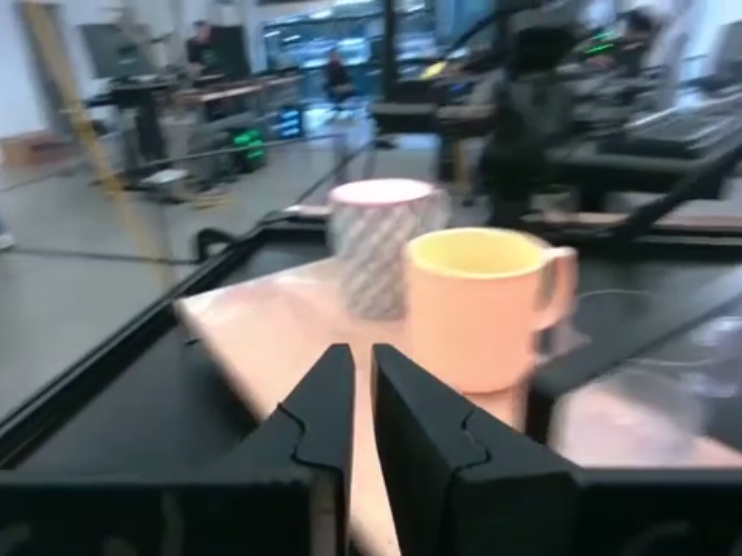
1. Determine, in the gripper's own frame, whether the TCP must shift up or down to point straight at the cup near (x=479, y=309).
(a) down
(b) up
a
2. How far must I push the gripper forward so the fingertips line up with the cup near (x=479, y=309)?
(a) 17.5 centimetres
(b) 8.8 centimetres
a
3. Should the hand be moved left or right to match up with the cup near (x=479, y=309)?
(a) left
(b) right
b
